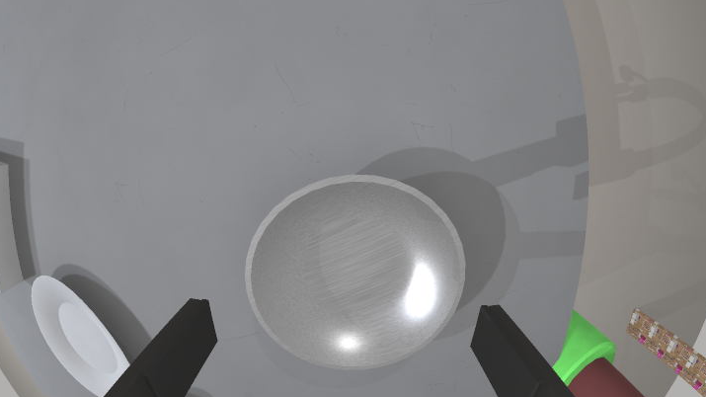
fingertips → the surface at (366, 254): 3.0 in
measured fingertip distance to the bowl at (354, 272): 3.0 in
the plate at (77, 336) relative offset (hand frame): left 10.1 in; down 4.1 in; forward 2.7 in
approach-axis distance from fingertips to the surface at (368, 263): 2.9 in
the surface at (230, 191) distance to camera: 5.8 in
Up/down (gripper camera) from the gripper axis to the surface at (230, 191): up
